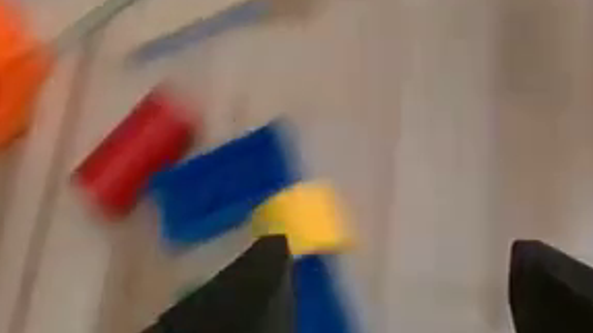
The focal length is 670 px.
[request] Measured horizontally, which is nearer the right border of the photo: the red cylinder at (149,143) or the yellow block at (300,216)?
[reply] the yellow block
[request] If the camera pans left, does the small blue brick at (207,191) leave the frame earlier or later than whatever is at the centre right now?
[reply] later
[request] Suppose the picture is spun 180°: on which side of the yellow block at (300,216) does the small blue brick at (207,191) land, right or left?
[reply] right
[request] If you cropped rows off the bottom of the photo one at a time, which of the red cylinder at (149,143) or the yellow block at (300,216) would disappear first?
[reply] the yellow block
